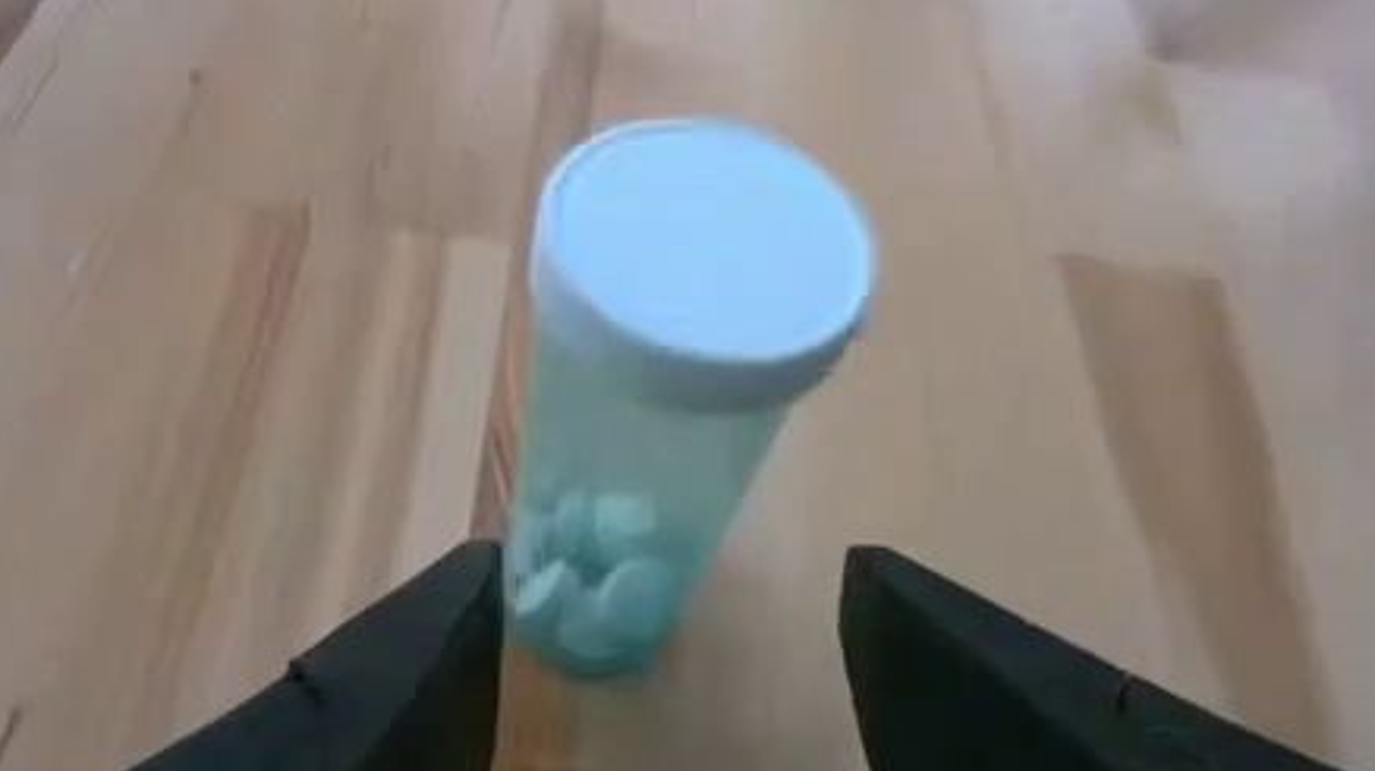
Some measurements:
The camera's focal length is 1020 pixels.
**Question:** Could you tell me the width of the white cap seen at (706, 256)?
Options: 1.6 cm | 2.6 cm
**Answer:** 2.6 cm

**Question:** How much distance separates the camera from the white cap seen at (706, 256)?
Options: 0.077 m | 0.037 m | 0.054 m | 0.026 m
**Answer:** 0.077 m

